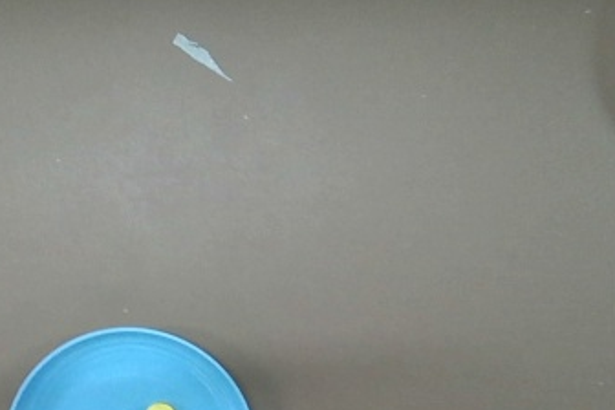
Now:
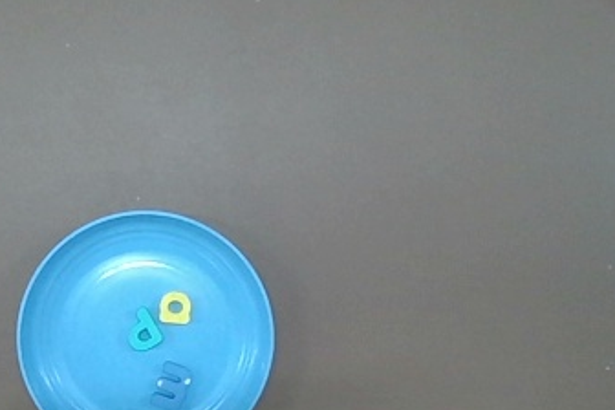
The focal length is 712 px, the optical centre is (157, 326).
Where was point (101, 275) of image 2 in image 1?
[87, 386]
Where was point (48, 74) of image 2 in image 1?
[38, 189]
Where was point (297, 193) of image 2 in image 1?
[283, 307]
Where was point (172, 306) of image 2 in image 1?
out of view
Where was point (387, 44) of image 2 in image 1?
[375, 162]
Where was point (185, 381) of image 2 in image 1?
out of view
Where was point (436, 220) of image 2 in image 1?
[423, 335]
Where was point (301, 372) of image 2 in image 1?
out of view
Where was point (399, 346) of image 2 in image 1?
out of view
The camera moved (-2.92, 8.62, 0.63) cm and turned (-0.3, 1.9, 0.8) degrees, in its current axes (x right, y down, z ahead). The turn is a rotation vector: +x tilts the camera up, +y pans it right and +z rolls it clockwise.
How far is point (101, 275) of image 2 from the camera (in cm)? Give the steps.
In image 1: (87, 386)
Lens distortion: small
Corrected for the turn = (87, 386) rotated by (0.3, -1.9, -0.8) degrees = (64, 384)
Disparity in y = 384 - 275 = 109 px
Pixels from centre = 384 - 326 = 58 px
Depth = (focal length × move down - pixels from centre × move ahead) / disparity = (712 × 8.62 - 58 × 0.63) / 109 = (6137.44 - 36.54) / 109 = 6100.9 / 109 = 56.0 cm
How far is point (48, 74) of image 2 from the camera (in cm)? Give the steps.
In image 1: (38, 189)
Lens distortion: small
Corrected for the turn = (38, 189) rotated by (0.3, -1.9, -0.8) degrees = (12, 186)
Disparity in y = 186 - 74 = 112 px
Pixels from centre = 186 - 326 = -140 px
Depth = (focal length × move down - pixels from centre × move ahead) / disparity = (712 × 8.62 - (-140) × 0.63) / 112 = (6137.44 - (-88.2)) / 112 = 6225.64 / 112 = 55.6 cm
